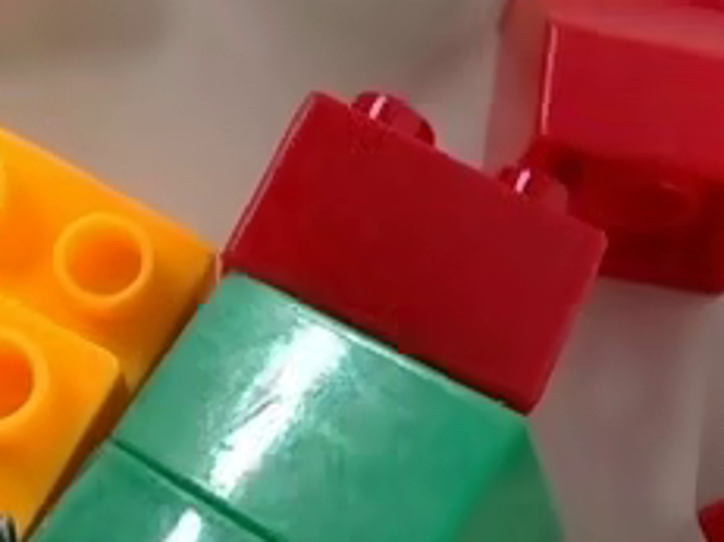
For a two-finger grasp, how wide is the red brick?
0.7 inches
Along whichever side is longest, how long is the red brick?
1.1 inches
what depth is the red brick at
4.1 inches
